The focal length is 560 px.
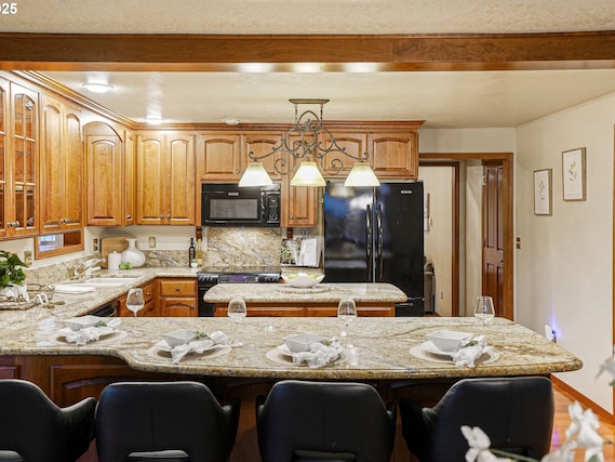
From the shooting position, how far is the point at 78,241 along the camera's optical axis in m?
5.10

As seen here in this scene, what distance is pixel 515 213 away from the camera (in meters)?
5.83

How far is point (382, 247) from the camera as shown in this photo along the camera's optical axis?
201 inches

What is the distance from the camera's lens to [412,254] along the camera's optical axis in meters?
5.13

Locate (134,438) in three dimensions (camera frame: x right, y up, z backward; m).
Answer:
(-0.58, -0.70, -1.88)

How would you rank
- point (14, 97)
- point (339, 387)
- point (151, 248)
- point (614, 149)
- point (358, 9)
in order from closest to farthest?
point (339, 387) < point (358, 9) < point (14, 97) < point (614, 149) < point (151, 248)

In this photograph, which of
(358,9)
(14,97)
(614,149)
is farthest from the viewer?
(614,149)

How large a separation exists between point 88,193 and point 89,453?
301 cm

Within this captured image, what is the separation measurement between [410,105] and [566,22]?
7.09 feet

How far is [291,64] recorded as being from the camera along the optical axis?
258cm

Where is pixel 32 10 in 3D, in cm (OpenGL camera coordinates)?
(-111, 89, -227)

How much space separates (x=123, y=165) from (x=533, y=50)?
394cm

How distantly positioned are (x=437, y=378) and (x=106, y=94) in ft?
10.4

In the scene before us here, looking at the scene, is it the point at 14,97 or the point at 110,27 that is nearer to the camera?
the point at 110,27

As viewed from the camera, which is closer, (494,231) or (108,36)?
(108,36)

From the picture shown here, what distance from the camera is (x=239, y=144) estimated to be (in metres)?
5.55

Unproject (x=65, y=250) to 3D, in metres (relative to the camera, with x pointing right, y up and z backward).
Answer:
(-2.06, -0.17, -4.77)

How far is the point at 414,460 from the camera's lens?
237 cm

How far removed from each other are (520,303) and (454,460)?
423 cm

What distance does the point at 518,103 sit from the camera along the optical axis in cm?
449

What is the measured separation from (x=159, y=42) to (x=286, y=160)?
2.98 m

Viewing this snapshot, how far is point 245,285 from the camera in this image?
166 inches

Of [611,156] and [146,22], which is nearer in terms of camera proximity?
[146,22]
